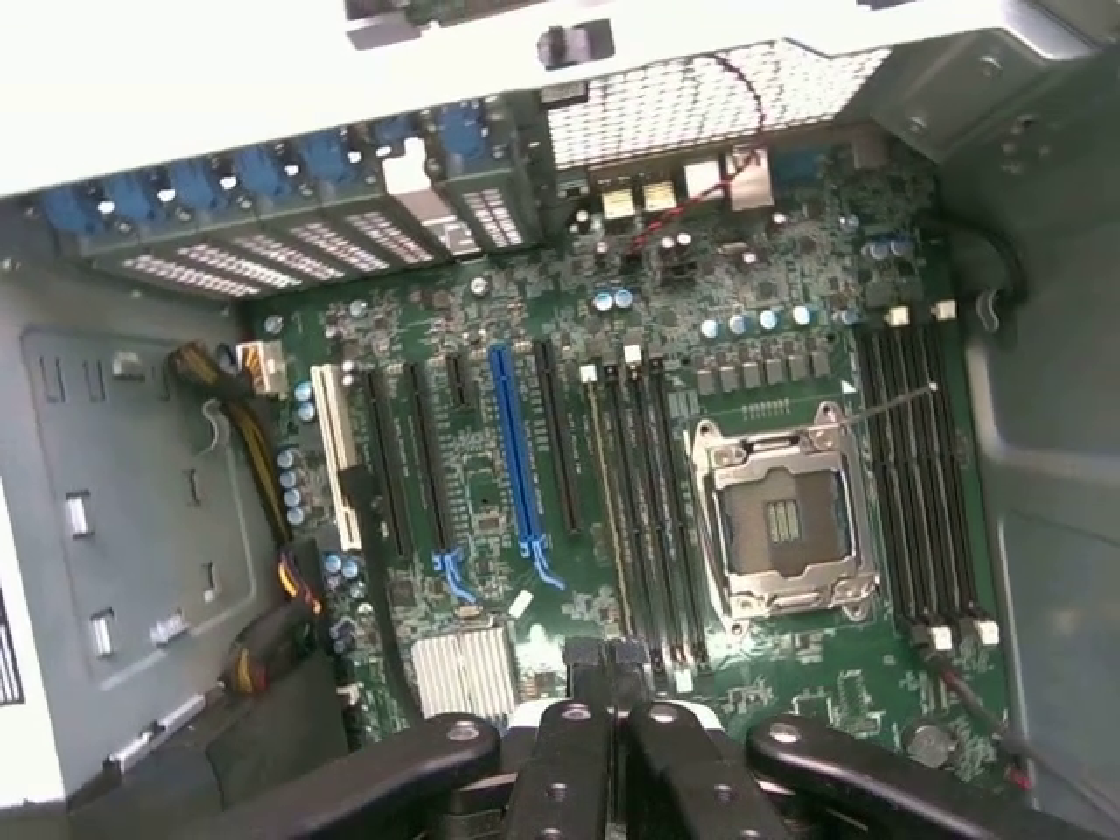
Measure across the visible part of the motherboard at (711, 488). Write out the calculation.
True size: about 30.8 cm
Opposite edges: (317, 539), (973, 455)
Apparent size = sqrt((973 - 317)^2 + (539 - 455)^2) = 661 px
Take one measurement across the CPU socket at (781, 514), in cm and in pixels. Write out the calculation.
True size: about 8.3 cm
Opposite edges: (770, 433), (796, 612)
Apparent size = sqrt((796 - 770)^2 + (612 - 433)^2) = 181 px
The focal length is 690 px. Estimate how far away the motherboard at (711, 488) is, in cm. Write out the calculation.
Depth = focal length * true size / apparent size = 690 * 30.8 / 661 = 32.2 cm
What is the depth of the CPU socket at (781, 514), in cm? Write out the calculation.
Depth = focal length * true size / apparent size = 690 * 8.3 / 181 = 31.6 cm
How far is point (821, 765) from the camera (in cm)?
9.0
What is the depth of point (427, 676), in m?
0.323
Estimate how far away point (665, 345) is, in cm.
31.8
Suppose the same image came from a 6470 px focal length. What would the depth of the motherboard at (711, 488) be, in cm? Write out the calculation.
Depth = focal length * true size / apparent size = 6470 * 30.8 / 661 = 301.5 cm
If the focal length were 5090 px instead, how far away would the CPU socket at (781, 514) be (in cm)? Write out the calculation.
Depth = focal length * true size / apparent size = 5090 * 8.3 / 181 = 233.4 cm
